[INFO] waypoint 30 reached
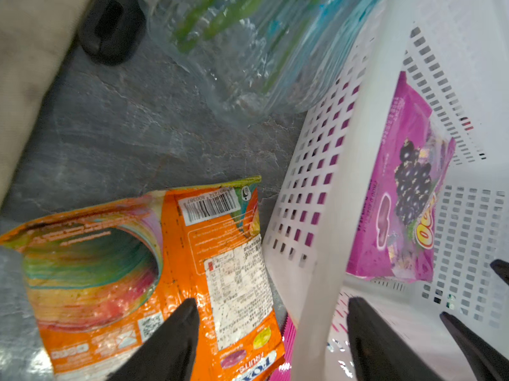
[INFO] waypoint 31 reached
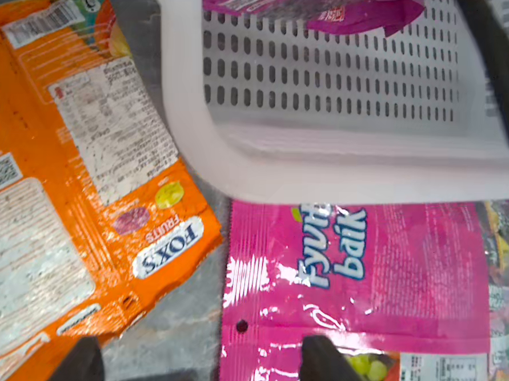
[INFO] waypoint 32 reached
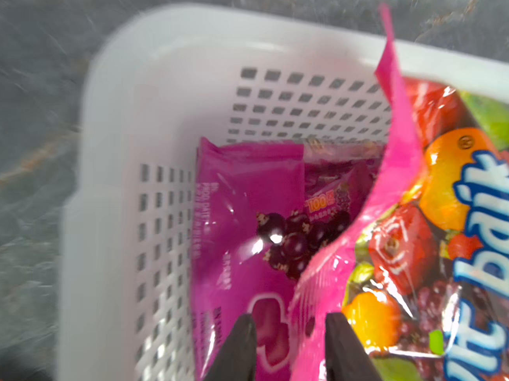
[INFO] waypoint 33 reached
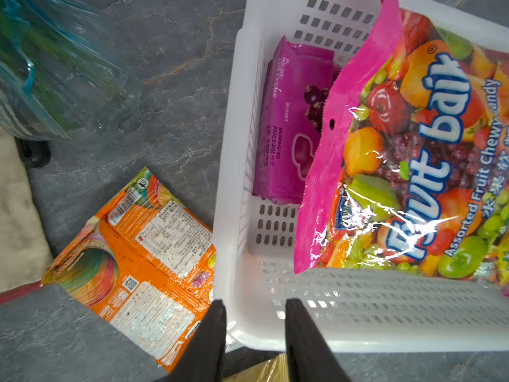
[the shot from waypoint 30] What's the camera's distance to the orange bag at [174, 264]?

12.4 centimetres

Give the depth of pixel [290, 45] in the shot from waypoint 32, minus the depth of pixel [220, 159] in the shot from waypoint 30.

-6.3 centimetres

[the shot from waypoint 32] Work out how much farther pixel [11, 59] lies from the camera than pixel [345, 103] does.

4.2 centimetres

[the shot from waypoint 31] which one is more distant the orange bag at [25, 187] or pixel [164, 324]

pixel [164, 324]

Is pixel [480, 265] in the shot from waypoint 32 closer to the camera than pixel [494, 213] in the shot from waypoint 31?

yep

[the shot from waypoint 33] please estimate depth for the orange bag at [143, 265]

20.5 centimetres

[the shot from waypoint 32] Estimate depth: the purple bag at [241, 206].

12.6 centimetres

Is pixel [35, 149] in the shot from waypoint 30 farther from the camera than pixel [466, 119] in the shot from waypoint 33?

nope

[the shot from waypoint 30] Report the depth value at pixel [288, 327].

19.6 centimetres

